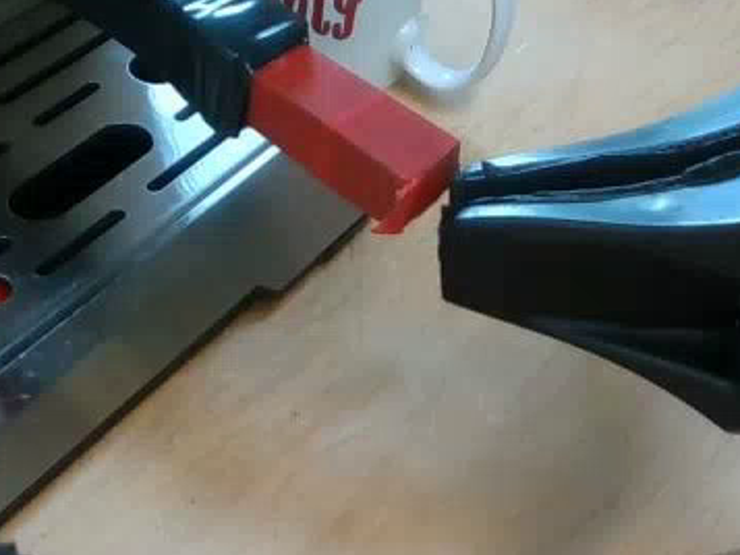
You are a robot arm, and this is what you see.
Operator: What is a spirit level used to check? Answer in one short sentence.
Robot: A spirit level is used to check whether a surface is perfectly horizontal or vertical.
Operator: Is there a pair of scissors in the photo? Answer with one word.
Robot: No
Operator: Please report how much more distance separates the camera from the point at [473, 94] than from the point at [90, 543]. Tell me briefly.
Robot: Looks like 18.3 centimeters.
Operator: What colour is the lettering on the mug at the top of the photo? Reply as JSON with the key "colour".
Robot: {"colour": "red"}
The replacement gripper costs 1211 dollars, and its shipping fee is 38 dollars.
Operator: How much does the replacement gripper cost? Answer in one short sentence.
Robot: The replacement gripper costs 1211 dollars.
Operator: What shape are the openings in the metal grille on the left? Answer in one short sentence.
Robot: The openings are mostly elongated slots with rounded ends.
